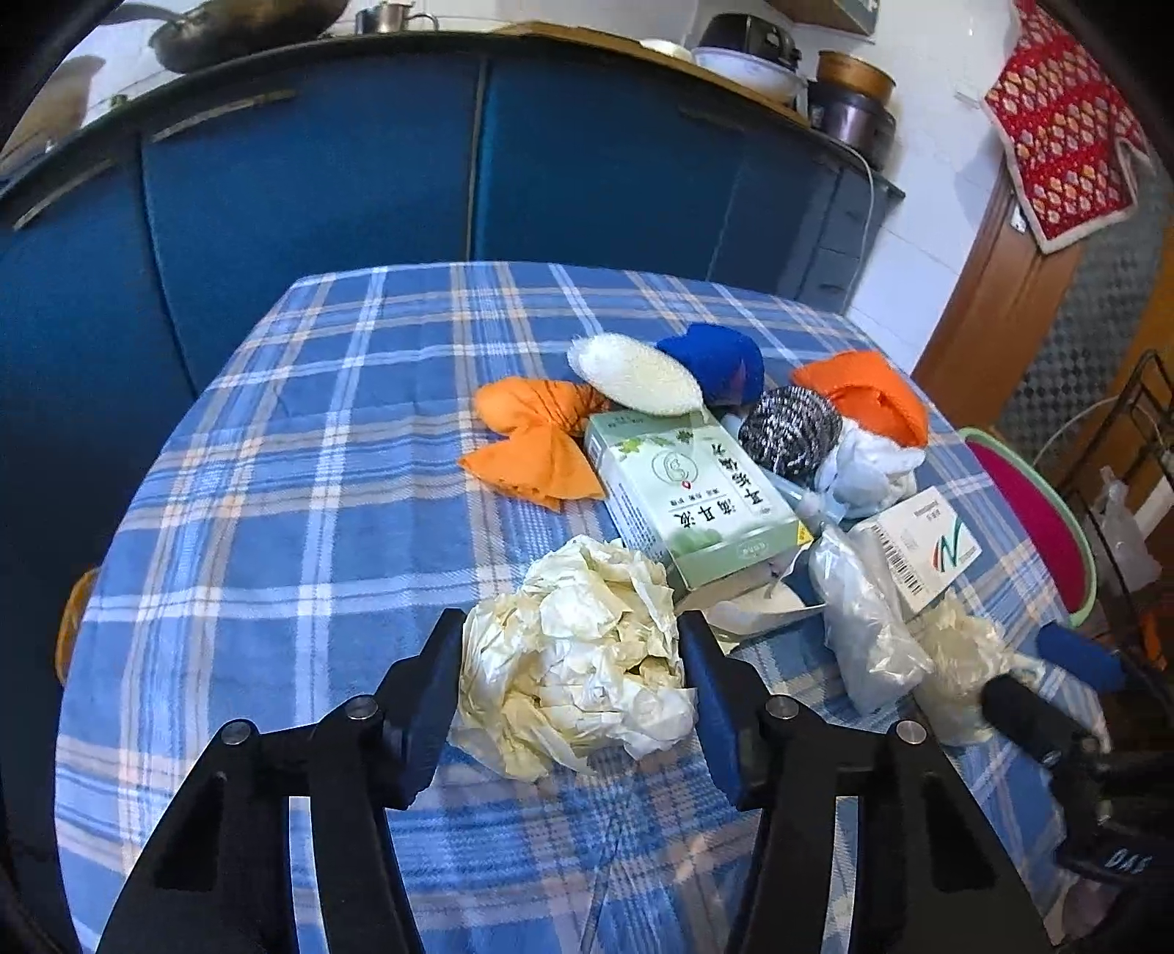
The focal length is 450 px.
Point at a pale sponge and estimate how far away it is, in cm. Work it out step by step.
Pixel: (625, 369)
Edges: (568, 348), (703, 402)
Apparent size = √((703 - 568)² + (402 - 348)²) = 145 px
True size ≈ 5.4 cm
Depth = focal length · true size / apparent size = 450 · 5.4 / 145 = 16.8 cm
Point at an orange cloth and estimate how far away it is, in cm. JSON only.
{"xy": [540, 465], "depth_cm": 17.5}
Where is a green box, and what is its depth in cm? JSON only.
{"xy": [690, 501], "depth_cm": 15.6}
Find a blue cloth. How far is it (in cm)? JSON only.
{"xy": [295, 541], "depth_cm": 15.2}
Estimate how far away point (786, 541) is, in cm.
14.7
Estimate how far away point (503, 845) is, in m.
0.097
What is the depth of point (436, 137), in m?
0.360
